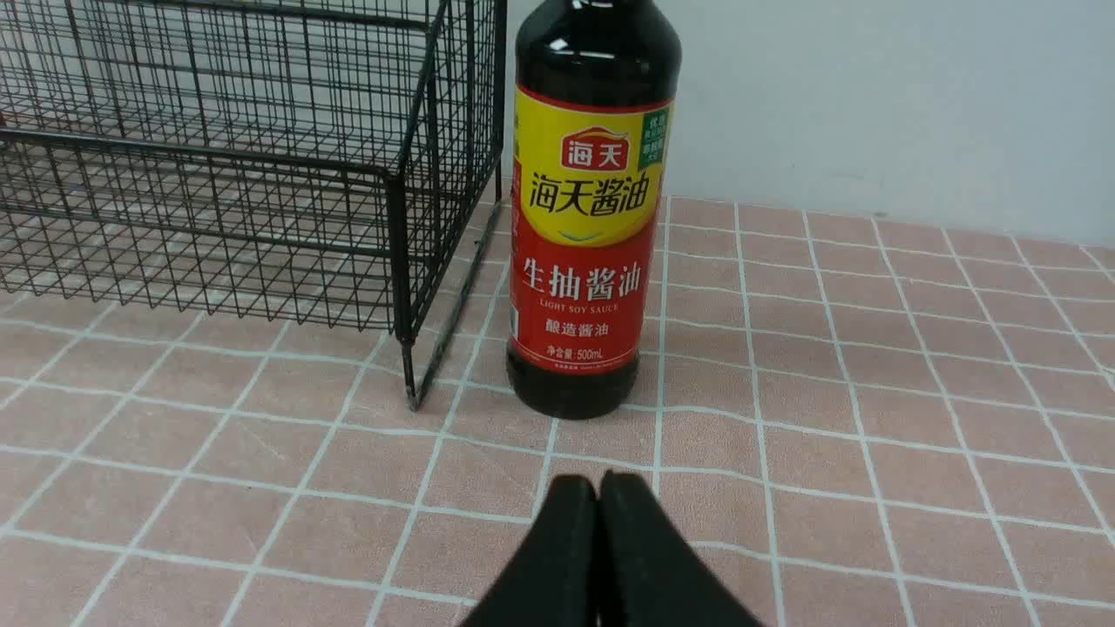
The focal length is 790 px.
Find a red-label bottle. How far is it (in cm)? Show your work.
Location: (587, 244)
Endpoints: (512, 207), (656, 211)
Size in pixels = sqrt((656 - 512)^2 + (211 - 207)^2) = 144 px
Physical size ≈ 6.0 cm
Distance = focal length * physical size / size in pixels = 790 * 6.0 / 144 = 32.9 cm
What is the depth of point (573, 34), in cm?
27.5
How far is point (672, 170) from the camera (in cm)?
58.8
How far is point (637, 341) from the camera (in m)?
0.381
